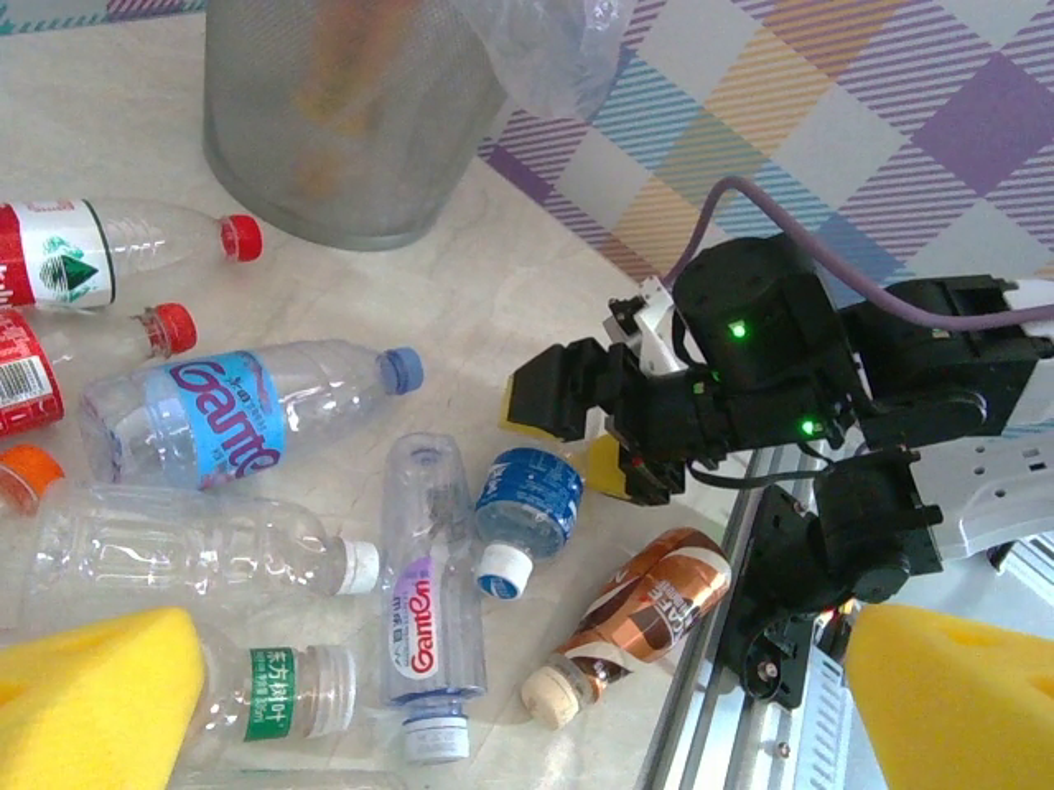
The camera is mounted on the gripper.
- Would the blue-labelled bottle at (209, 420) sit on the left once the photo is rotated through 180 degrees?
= no
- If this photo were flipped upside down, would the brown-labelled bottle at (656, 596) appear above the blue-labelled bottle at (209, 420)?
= yes
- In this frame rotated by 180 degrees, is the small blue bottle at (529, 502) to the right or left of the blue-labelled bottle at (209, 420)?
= left
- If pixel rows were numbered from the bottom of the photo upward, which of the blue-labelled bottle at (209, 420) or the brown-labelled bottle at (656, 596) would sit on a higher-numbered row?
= the blue-labelled bottle
